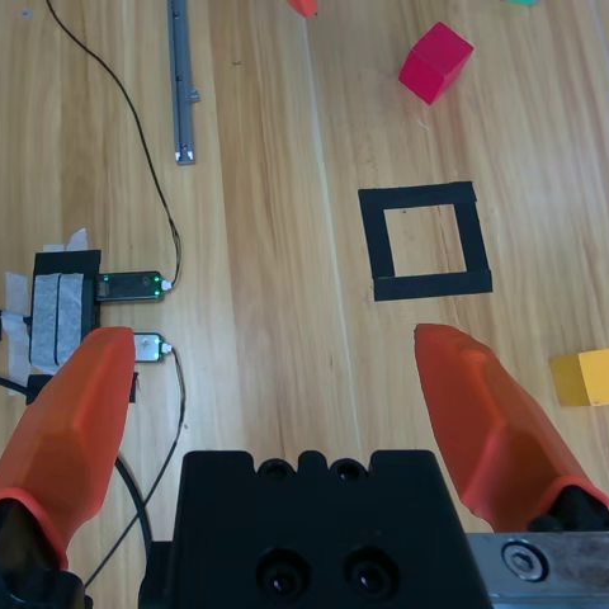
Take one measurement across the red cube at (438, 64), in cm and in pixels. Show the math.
Actual size ≈ 4.5 cm
Edge pixels: (415, 47), (455, 78)
Apparent size = √((455 − 415)² + (78 − 47)²) = 51 px
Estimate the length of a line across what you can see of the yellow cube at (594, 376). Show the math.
Actual size ≈ 3.9 cm
Edge pixels: (590, 351), (599, 404)
Apparent size = √((599 − 590)² + (404 − 351)²) = 54 px
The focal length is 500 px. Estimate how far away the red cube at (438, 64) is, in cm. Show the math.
Distance = focal length × actual size ÷ apparent size = 500 × 4.5 ÷ 51 = 44.1 cm
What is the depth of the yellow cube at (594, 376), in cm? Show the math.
Distance = focal length × actual size ÷ apparent size = 500 × 3.9 ÷ 54 = 36.1 cm
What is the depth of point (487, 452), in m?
0.10
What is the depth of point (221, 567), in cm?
6.5
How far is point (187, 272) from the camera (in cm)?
42.3
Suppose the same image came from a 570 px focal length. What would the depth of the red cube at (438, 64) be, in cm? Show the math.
Distance = focal length × actual size ÷ apparent size = 570 × 4.5 ÷ 51 = 50.3 cm
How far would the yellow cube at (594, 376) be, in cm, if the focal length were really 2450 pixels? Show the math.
Distance = focal length × actual size ÷ apparent size = 2450 × 3.9 ÷ 54 = 176.9 cm
